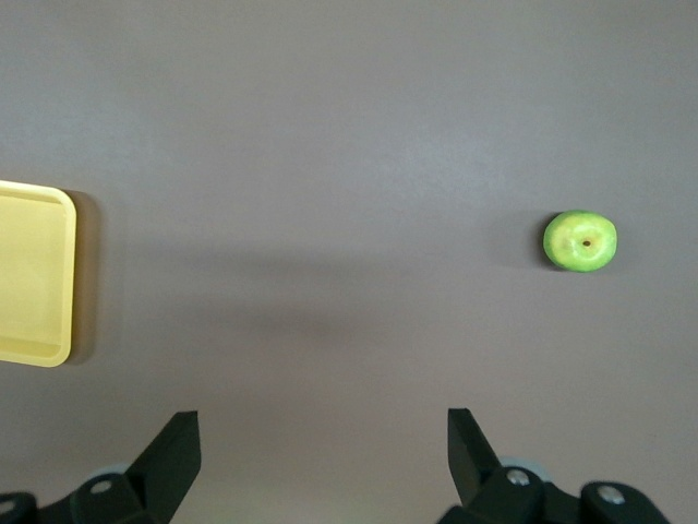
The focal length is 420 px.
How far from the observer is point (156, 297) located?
62.2cm

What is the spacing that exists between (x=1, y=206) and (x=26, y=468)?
41.9 cm

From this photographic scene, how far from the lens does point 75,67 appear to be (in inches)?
23.06

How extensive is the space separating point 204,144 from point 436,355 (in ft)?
1.454

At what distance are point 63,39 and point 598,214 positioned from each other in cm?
77.2

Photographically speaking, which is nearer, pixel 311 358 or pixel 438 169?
pixel 438 169

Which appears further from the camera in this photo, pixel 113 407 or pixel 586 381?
pixel 113 407

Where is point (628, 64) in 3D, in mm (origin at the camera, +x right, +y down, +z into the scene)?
(356, -255, 537)

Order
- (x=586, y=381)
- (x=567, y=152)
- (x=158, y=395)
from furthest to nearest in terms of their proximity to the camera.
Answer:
(x=158, y=395) > (x=586, y=381) > (x=567, y=152)

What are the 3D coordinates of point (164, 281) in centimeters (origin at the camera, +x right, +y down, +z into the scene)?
(-27.5, 2.6, 61.8)

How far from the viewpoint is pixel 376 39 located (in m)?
0.554

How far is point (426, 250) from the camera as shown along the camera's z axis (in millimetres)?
587

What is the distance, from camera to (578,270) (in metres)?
0.521

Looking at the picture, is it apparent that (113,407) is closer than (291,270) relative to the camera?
No

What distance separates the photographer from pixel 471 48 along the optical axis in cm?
54.7

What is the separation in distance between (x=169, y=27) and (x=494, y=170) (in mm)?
482

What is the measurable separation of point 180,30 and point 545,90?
49.6 cm

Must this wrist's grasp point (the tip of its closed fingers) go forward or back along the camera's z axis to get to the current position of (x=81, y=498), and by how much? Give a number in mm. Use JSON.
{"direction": "back", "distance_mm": 64}

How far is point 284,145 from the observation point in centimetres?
58.1

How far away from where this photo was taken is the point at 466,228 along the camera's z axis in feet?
1.902

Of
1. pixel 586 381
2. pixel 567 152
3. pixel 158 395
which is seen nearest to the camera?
pixel 567 152

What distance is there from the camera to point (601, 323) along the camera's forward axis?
0.583 m

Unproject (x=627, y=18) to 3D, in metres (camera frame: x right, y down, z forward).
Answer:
(0.349, -0.311, 0.529)

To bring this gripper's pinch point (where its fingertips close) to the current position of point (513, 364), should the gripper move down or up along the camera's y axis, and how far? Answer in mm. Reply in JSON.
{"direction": "down", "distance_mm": 83}

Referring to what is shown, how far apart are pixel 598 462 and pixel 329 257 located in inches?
19.35

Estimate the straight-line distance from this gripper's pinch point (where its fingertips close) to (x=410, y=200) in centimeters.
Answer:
45.0

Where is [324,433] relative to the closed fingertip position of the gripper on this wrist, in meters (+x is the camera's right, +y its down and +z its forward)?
(-0.030, 0.196, 0.468)
